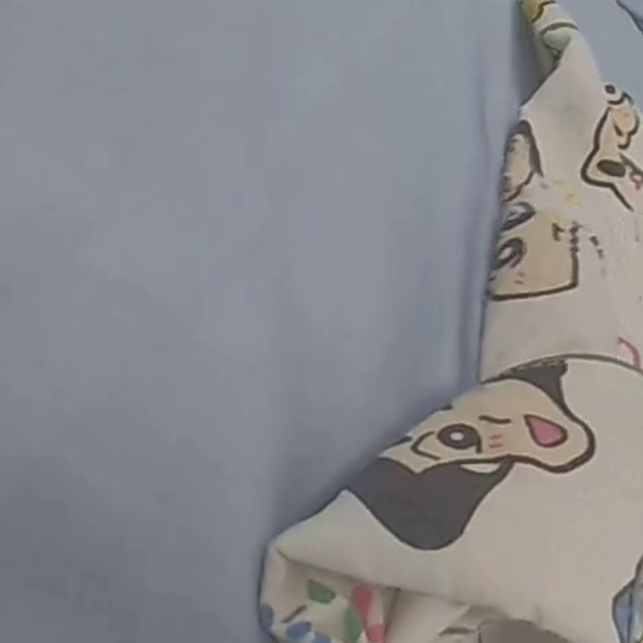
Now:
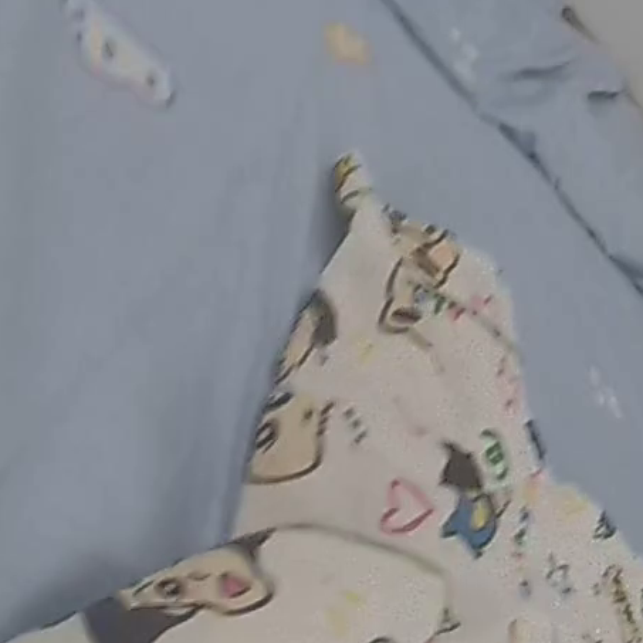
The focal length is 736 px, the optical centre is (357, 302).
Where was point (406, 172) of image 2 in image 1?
[571, 30]
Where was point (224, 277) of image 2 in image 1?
[445, 75]
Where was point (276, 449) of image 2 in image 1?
[525, 265]
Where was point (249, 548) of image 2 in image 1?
[547, 382]
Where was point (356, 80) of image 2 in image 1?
out of view
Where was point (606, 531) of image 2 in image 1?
out of view
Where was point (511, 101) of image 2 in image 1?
out of view
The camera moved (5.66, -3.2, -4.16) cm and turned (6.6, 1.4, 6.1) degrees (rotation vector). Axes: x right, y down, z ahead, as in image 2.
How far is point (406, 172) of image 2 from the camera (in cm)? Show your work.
Same point in image 1: (571, 30)
Lens distortion: too large to triangulate
Depth by eye ≈ 39.8 cm
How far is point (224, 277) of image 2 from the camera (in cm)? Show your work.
Same point in image 1: (445, 75)
Lens distortion: too large to triangulate
Depth by eye ≈ 23.9 cm
